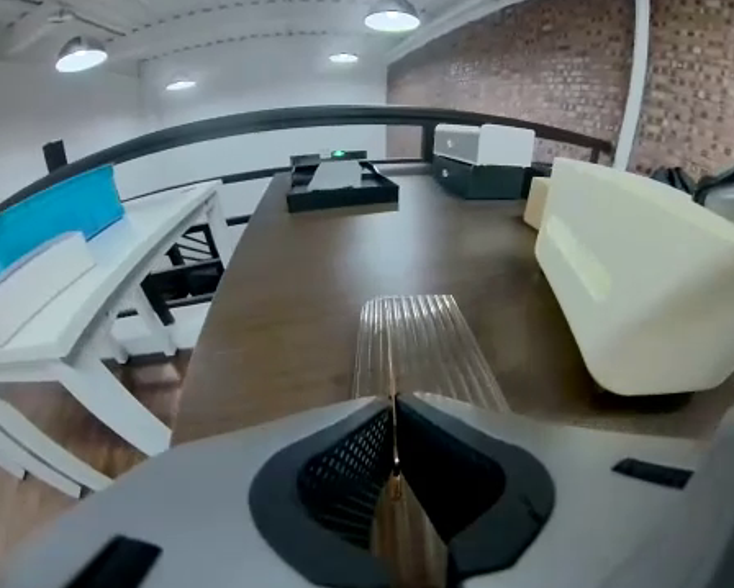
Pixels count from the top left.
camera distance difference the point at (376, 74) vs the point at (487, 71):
200.7 centimeters
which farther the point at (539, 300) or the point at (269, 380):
the point at (539, 300)
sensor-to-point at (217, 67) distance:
310.3 centimeters
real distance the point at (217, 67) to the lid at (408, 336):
571.6 centimeters
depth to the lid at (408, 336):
19.6 centimeters
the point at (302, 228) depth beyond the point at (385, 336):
18.8 centimeters
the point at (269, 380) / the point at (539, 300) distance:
25.1 centimeters
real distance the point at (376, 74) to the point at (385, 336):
585.9 centimeters
